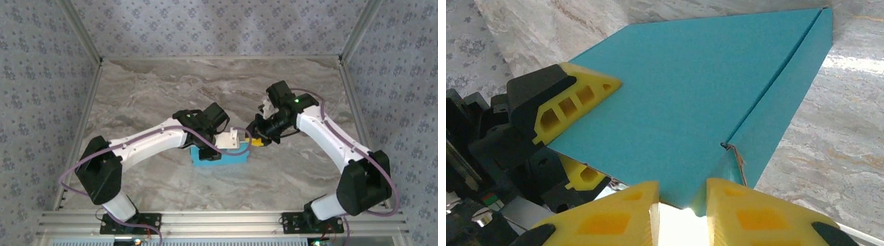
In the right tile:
Determine the lateral and vertical displacement of the end effector required to align it with the paper box at pixel [694, 85] in the gripper frame. Tell me briefly. 6 millimeters right and 9 millimeters up should do it.
If the end effector travels 100 millimeters straight along where it's pointed, does it stop short of the paper box at pixel [694, 85]? Nope.
